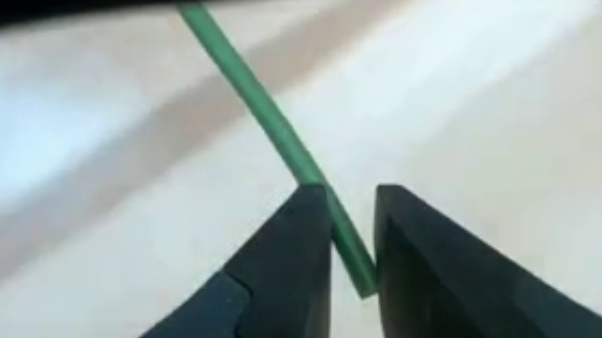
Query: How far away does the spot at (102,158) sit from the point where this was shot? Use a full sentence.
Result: The spot at (102,158) appears at a camera distance of 17.4cm.
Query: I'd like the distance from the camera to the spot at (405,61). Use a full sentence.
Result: The spot at (405,61) has a depth from the camera of 19.3cm.
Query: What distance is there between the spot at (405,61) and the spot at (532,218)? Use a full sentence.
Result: In the real scene, the spot at (405,61) and the spot at (532,218) are separated by 5.4cm, point to point.
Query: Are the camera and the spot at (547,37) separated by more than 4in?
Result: yes
